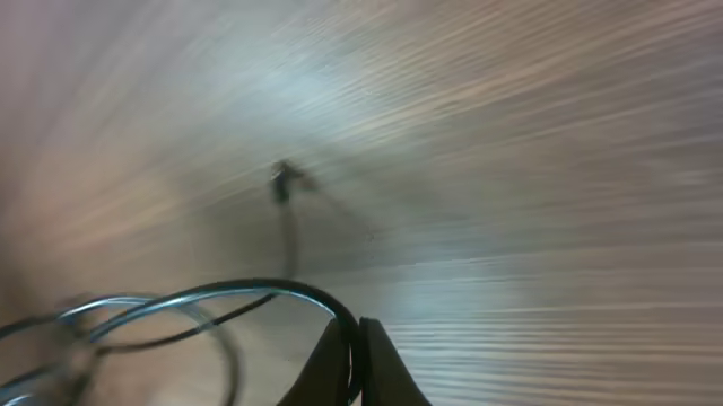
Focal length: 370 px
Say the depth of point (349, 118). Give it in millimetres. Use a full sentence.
Relative to the camera, point (349, 118) sits at a depth of 219 millimeters.
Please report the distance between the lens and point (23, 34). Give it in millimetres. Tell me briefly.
Point (23, 34) appears at a camera distance of 356 millimeters.
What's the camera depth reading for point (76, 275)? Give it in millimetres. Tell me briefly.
By my estimate, point (76, 275) is 532 millimeters from the camera.
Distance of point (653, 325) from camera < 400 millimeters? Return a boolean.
True
